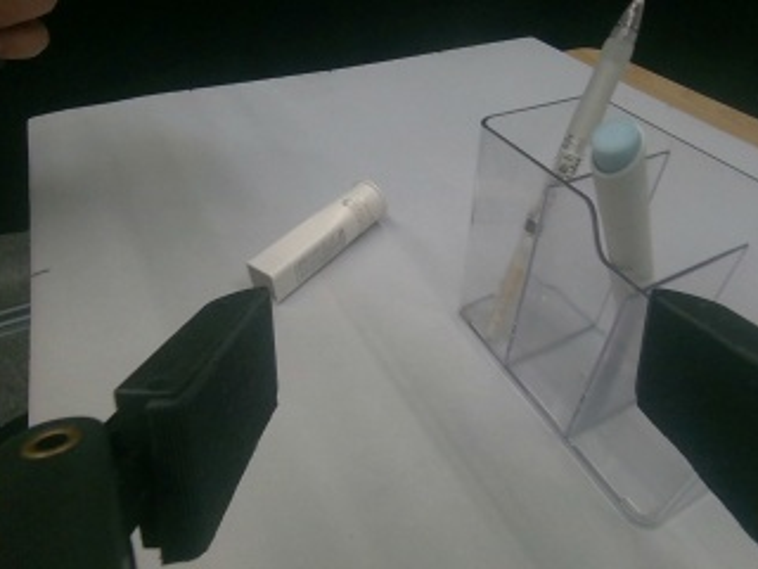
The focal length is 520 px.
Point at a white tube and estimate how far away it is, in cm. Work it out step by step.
Location: (290, 261)
Endpoints: (304, 221), (333, 256)
Apparent size = √((333 − 304)² + (256 − 221)²) = 45 px
True size ≈ 2.4 cm
Depth = focal length × true size ÷ apparent size = 520 × 2.4 ÷ 45 = 27.7 cm
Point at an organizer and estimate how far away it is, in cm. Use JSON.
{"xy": [749, 250], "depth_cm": 17.3}
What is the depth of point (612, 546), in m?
0.179
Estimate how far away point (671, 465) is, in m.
0.164
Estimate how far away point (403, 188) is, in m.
0.344
